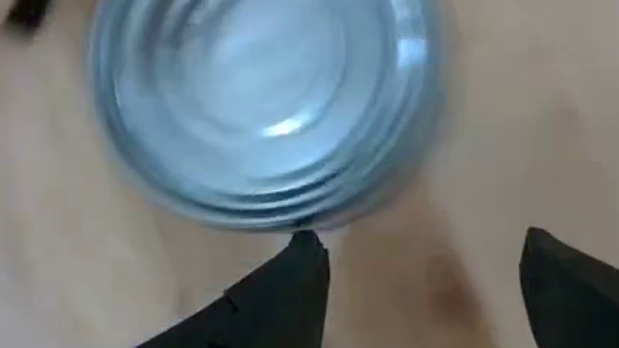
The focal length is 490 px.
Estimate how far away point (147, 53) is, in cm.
13.6
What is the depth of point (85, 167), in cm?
14.5
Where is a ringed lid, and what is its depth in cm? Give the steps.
Pixel: (260, 61)
Opposite edges: (90, 63), (439, 63)
Apparent size = 439 - 90 = 349 px
Actual size ~ 9.8 cm
Distance from the camera = focal length * actual size / apparent size = 490 * 9.8 / 349 = 13.8 cm
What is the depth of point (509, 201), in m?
0.130
